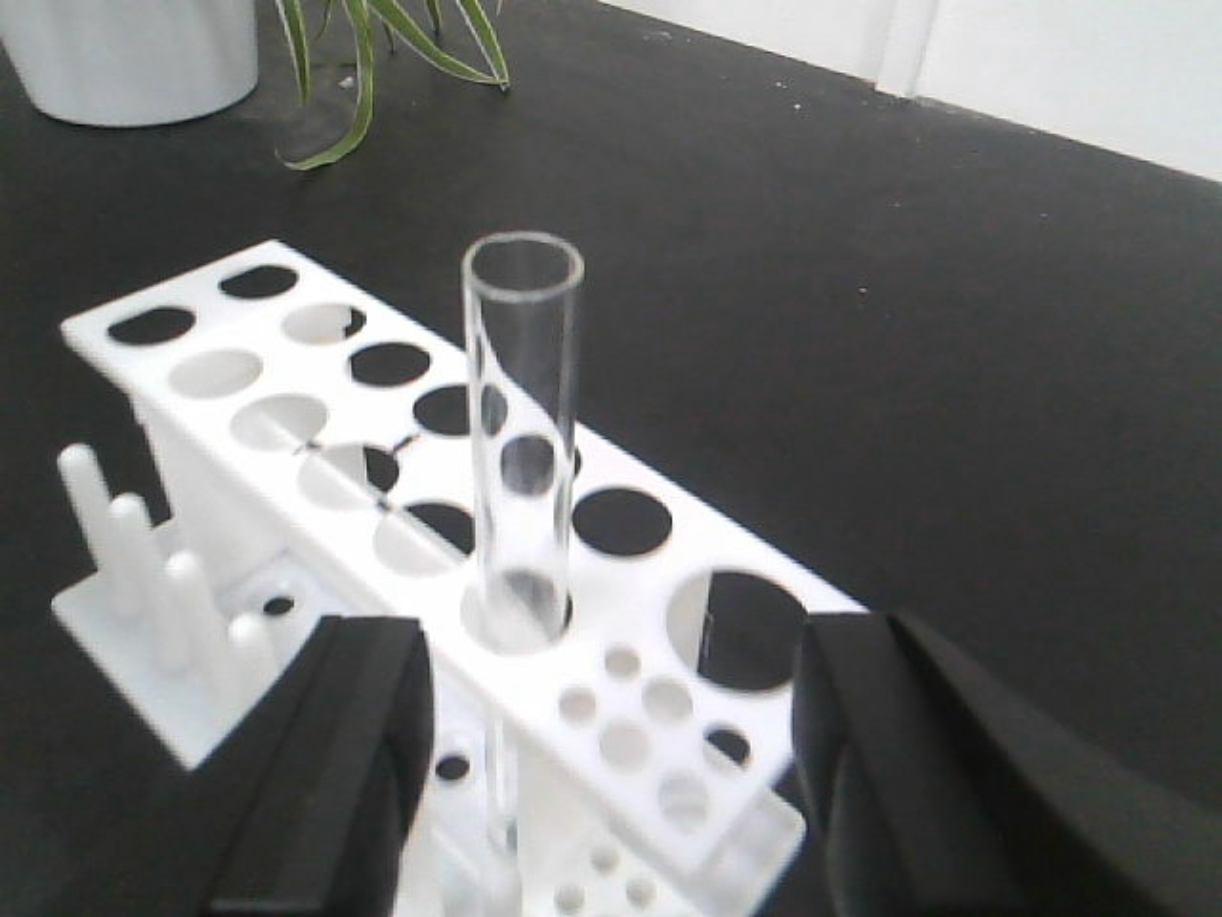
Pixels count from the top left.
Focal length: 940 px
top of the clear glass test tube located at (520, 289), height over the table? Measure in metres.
around 0.188 m
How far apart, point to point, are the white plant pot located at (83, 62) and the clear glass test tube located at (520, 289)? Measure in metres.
around 0.535 m
